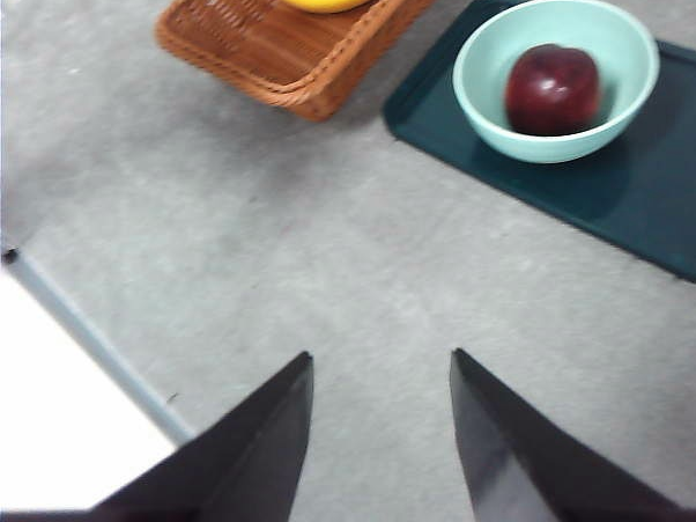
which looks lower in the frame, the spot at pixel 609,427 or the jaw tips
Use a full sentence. In the frame, the spot at pixel 609,427 appears lower than the jaw tips.
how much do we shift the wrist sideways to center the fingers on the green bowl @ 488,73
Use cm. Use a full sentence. Seen from the wrist camera, the green bowl @ 488,73 is offset from the fingertips by 7.7 centimeters to the right.
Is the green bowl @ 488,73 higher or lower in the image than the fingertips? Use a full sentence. The green bowl @ 488,73 is higher in the image.
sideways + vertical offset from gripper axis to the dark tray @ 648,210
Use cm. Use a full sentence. The alignment correction needed for the dark tray @ 648,210 in the gripper's own frame is 16.9 centimeters to the right and 2.8 centimeters down.
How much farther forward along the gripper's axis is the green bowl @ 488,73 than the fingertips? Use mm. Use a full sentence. In the pointing direction, the distance still to close between the jaws and the green bowl @ 488,73 is 284 millimeters.
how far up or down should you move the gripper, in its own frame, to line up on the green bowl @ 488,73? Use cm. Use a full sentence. The up/down move of the end effector in its own frame that lines it up with the green bowl @ 488,73 is 5.0 centimeters up.
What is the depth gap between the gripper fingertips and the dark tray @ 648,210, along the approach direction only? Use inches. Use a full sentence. Depth-wise, along the approach, the dark tray @ 648,210 lies in front of the fingers by 8.3 inches.
